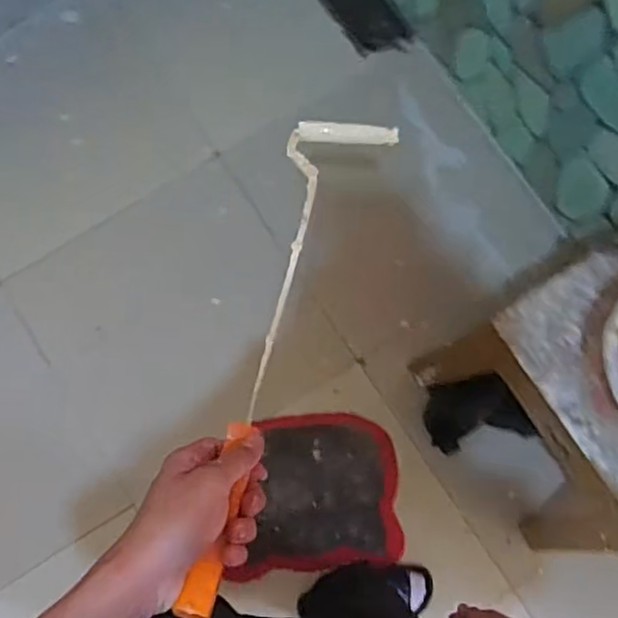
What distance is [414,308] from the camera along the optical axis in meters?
1.57

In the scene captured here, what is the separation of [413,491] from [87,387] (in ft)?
2.63

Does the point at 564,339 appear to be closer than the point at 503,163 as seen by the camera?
Yes

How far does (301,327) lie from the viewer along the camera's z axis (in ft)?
5.10

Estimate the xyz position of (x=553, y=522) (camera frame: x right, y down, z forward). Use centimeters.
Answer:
(52.7, 46.5, 144.2)

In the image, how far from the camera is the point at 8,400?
150.5 centimetres

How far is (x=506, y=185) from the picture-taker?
1.70 metres

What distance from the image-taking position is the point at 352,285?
1.57 m

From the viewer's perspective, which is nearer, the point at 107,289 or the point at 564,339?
the point at 564,339

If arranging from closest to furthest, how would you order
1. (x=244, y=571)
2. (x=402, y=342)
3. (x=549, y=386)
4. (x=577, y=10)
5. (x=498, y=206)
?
(x=549, y=386) < (x=577, y=10) < (x=244, y=571) < (x=402, y=342) < (x=498, y=206)

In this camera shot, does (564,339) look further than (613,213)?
No

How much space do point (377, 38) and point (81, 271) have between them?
0.92m

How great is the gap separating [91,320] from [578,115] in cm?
114.4

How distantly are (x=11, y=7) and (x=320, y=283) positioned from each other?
987 mm

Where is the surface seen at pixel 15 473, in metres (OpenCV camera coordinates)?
(-0.684, 0.384, 1.483)

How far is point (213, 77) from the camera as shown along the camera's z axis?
1.74m

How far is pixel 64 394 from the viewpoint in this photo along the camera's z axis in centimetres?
152.6

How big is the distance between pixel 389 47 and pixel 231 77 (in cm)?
40.1

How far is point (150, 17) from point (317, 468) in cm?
118.2

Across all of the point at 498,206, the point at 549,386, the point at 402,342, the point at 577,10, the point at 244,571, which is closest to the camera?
the point at 549,386

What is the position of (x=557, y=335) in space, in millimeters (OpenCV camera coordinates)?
(409, 48, 1132)

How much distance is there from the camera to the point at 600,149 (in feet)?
4.67

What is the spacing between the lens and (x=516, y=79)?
1.50 metres
